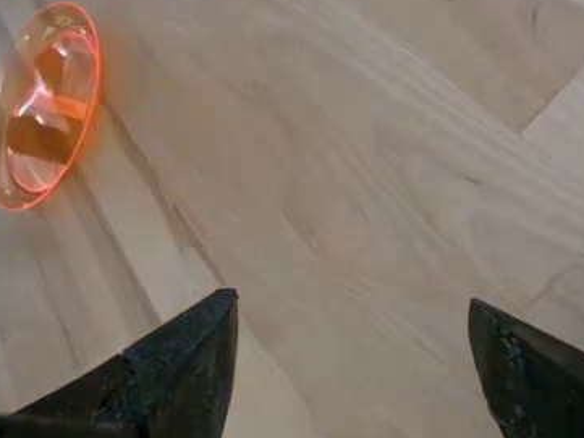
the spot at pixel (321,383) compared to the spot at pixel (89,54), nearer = The spot at pixel (321,383)
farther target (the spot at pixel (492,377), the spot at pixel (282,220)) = The spot at pixel (282,220)
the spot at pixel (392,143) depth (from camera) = 22.3 cm
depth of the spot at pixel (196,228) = 28.1 cm
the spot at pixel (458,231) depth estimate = 20.0 cm
